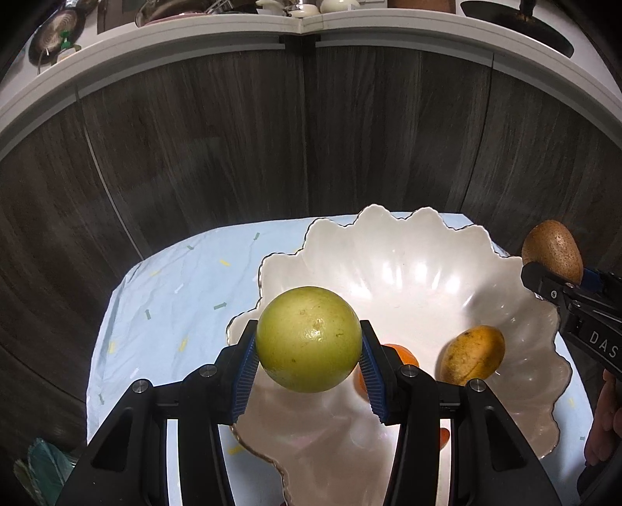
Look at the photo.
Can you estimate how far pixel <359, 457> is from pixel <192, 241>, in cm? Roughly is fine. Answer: ~32 cm
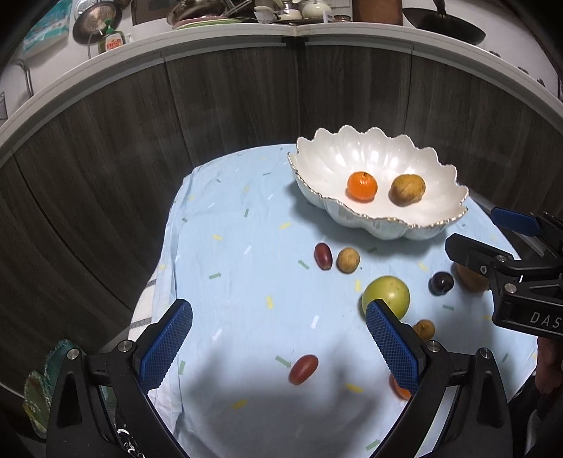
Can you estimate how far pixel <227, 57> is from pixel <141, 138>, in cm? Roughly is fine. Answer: ~30 cm
